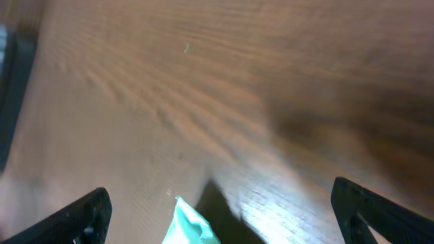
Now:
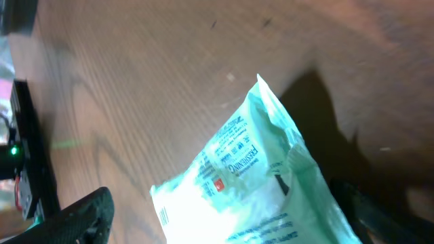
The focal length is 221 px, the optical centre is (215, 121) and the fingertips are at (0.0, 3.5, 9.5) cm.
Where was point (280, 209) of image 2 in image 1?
out of view
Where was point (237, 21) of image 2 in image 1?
[164, 156]
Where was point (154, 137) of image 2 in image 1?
out of view
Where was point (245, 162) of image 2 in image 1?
out of view
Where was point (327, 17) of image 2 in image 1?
[207, 151]
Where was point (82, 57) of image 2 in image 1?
[55, 191]
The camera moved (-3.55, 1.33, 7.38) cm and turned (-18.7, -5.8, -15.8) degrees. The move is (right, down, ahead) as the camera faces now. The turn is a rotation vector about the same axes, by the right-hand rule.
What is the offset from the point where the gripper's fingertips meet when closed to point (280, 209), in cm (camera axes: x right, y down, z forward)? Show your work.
In image 1: out of view, so can't triangulate
Estimated depth ≈ 8.3 cm
Right of the camera = (x − centre x) × depth ÷ focal length = (280 − 215) × 8.3 ÷ 221 = 2.4 cm
Down from the camera = (y − centre y) × depth ÷ focal length = (209 − 121) × 8.3 ÷ 221 = 3.3 cm
From the fingertips = (right, down, depth) − fingertips = (2.4, 3.3, 8.3) − (0.0, 3.5, 9.5) = (2.4, -0.2, -1.2) cm
If I closed now, would that point be between the fingertips? maybe
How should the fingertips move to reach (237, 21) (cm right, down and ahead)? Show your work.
In image 1: (164, 156)
Lens distortion: small
Corrected for the turn = (164, 156) rotated by (18.7, 5.8, 15.8) degrees = (189, 72)
Disparity in y = 72 − 21 = 51 px
Pixels from centre = 72 − 121 = -49 px
Depth = (focal length × move down − pixels from centre × move ahead) ÷ disparity = (221 × 1.33 − (-49) × 7.38) ÷ 51 = (293.93 − (-361.62)) ÷ 51 = 655.55 ÷ 51 = 12.9 cm
Right of the camera = (x − centre x) × depth ÷ focal length = (237 − 215) × 12.9 ÷ 221 = 1.3 cm
Down from the camera = (y − centre y) × depth ÷ focal length = (21 − 121) × 12.9 ÷ 221 = -5.8 cm
From the fingertips = (right, down, depth) − fingertips = (1.3, -5.8, 12.9) − (0.0, 3.5, 9.5) = (1.3, -9.3, 3.4) cm
If I closed now, would that point be between the fingertips? no
